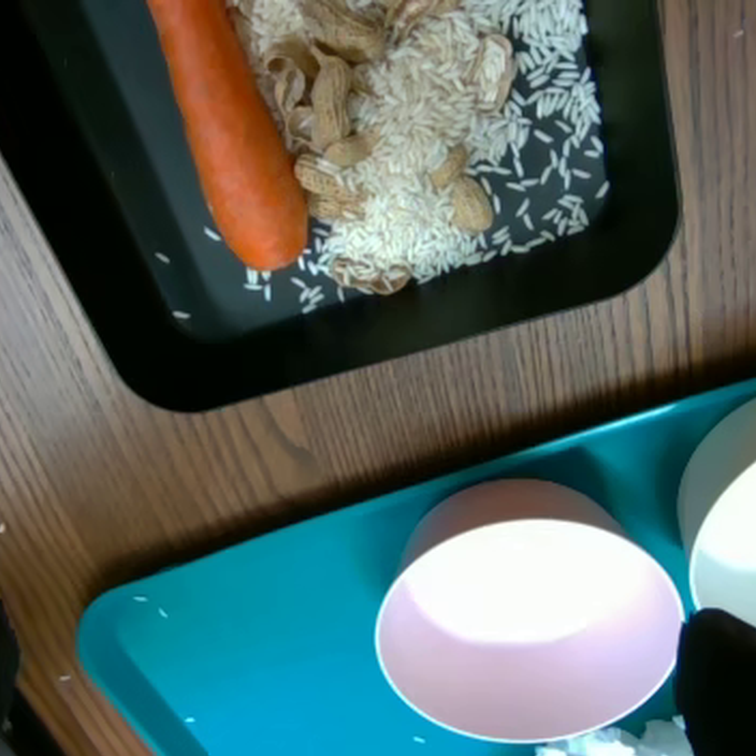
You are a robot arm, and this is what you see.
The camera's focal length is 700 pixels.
Retreating from the teal tray at (228,643): gripper down or up in the image?
up
When the teal tray at (228,643) is moved to the carrot, is the motion up or down in the image?
up
Taking the small pink round bowl at (529,621) as reference, does the carrot lie to the right or left of it in the picture?
left
Horizontally in the photo, is the path from the black tray at (56,61) to the small pink round bowl at (529,621) to the right or to the left?
right
